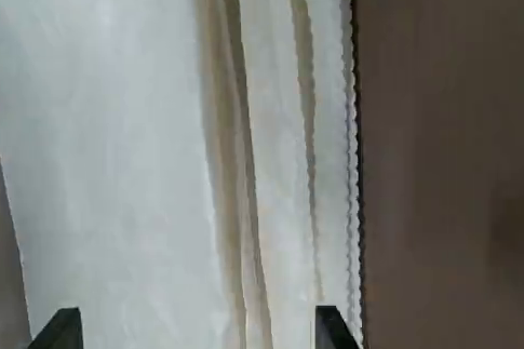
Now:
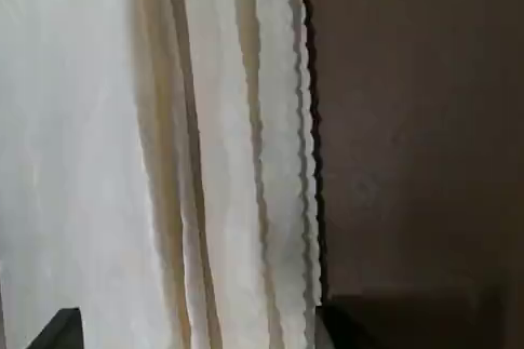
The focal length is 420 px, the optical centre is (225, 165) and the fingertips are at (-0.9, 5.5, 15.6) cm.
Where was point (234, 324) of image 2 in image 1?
[287, 311]
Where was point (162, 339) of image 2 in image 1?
[221, 317]
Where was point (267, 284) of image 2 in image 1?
[316, 279]
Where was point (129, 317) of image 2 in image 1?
[182, 302]
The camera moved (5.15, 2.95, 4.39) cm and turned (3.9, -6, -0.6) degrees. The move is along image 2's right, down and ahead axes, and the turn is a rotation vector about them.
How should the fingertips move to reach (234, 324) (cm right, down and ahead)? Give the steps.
Match in image 1: (287, 311)
Lens distortion: small
Without the rotation = (287, 311) rotated by (-3.9, 6, 0.6) degrees = (333, 348)
Disparity in x = 333 - 234 = 99 px
Pixels from centre = 333 - 225 = 108 px
Depth = (focal length · move right - pixels from centre · move ahead) / disparity = (420 · 5.15 - 108 · 4.39) / 99 = (2163 - 474.12) / 99 = 1688.88 / 99 = 17.1 cm
Right of the camera = (x - centre x) · depth / focal length = (234 - 225) · 17.1 / 420 = 0.4 cm
Down from the camera = (y - centre y) · depth / focal length = (324 - 165) · 17.1 / 420 = 6.5 cm
Offset = (right, down, depth) - fingertips = (0.4, 6.5, 17.1) - (-0.9, 5.5, 15.6) = (1.3, 1.0, 1.5) cm
Between the fingers? maybe
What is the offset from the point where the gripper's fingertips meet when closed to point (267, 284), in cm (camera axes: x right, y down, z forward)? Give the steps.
Match in image 1: (316, 279)
Lens distortion: small
Without the rotation = (316, 279) rotated by (-3.9, 6, 0.6) degrees = (364, 315)
Disparity in x = 364 - 267 = 97 px
Pixels from centre = 364 - 225 = 139 px
Depth = (focal length · move right - pixels from centre · move ahead) / disparity = (420 · 5.15 - 139 · 4.39) / 97 = (2163 - 610.21) / 97 = 1552.79 / 97 = 16.0 cm
Right of the camera = (x - centre x) · depth / focal length = (267 - 225) · 16.0 / 420 = 1.6 cm
Down from the camera = (y - centre y) · depth / focal length = (284 - 165) · 16.0 / 420 = 4.5 cm
Offset = (right, down, depth) - fingertips = (1.6, 4.5, 16.0) - (-0.9, 5.5, 15.6) = (2.5, -1.0, 0.4) cm
Between the fingers? maybe
